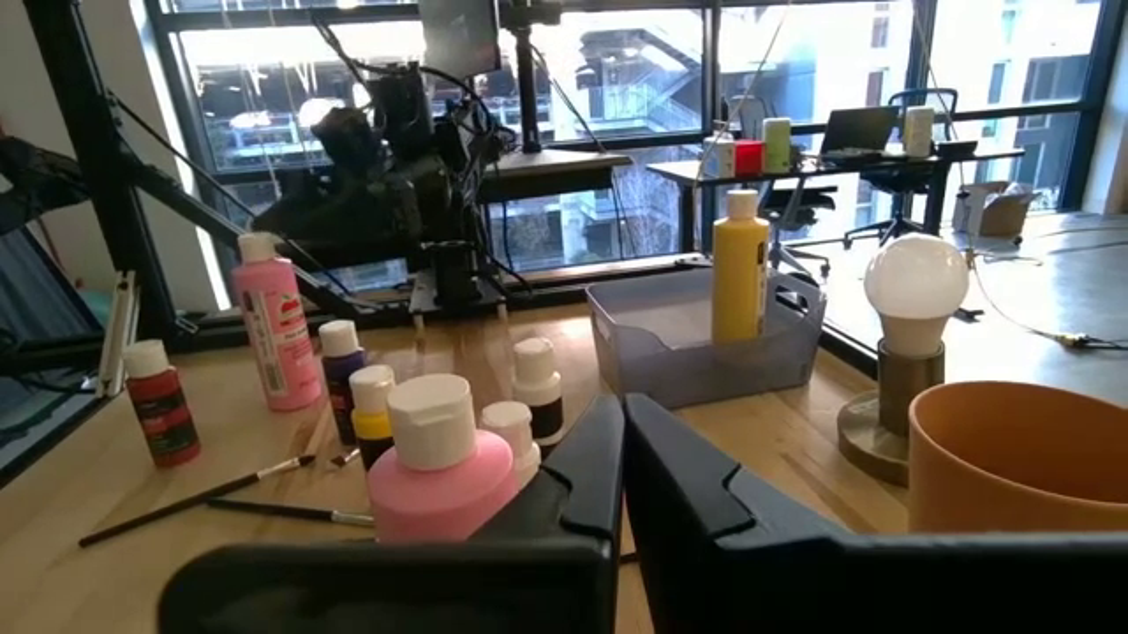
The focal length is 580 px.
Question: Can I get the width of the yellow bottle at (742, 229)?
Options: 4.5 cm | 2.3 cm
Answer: 4.5 cm

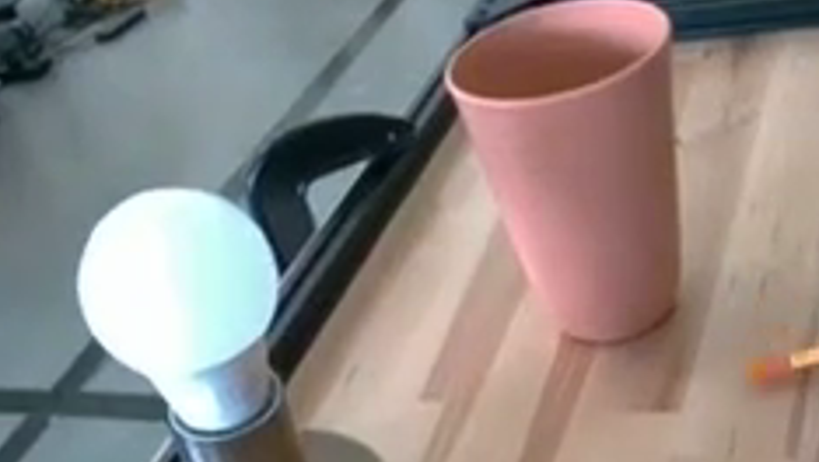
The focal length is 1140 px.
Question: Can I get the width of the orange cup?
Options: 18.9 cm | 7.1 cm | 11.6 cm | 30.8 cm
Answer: 7.1 cm

